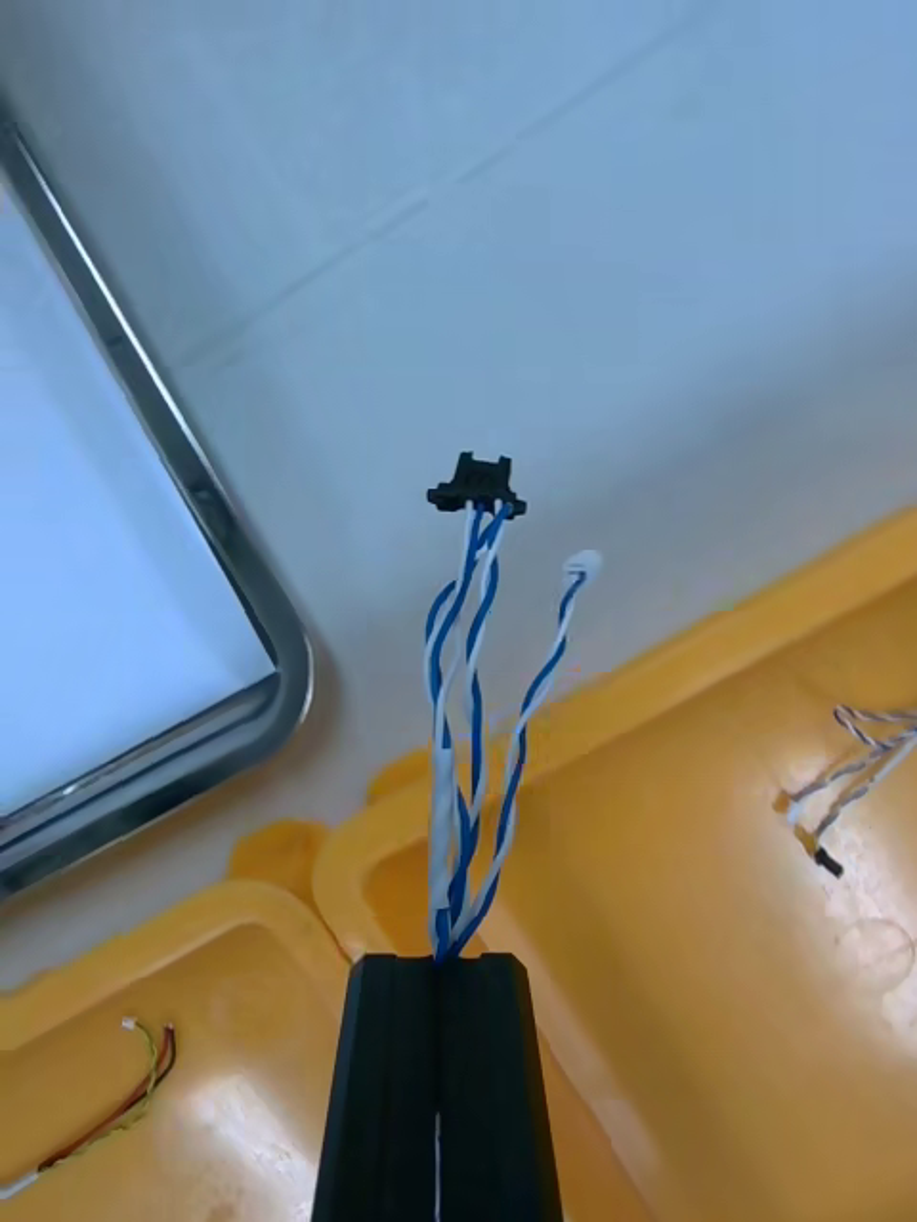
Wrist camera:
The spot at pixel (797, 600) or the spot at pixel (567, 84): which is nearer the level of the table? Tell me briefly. The spot at pixel (567, 84) is lower.
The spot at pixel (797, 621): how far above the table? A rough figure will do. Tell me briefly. It's 6 centimetres up.
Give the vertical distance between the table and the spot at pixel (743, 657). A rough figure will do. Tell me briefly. It's 6 centimetres up.
